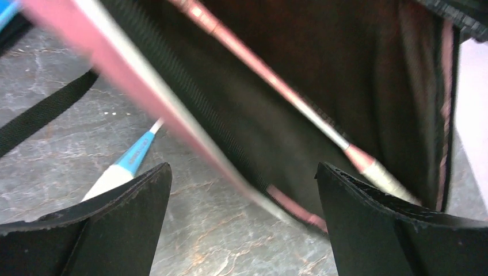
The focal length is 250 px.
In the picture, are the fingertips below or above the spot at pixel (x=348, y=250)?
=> The fingertips appear above the spot at pixel (x=348, y=250) in the picture.
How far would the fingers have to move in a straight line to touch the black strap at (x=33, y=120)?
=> Distance is 214 millimetres.
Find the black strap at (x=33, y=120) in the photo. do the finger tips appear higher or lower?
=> In the photo, the finger tips appear lower than the black strap at (x=33, y=120).
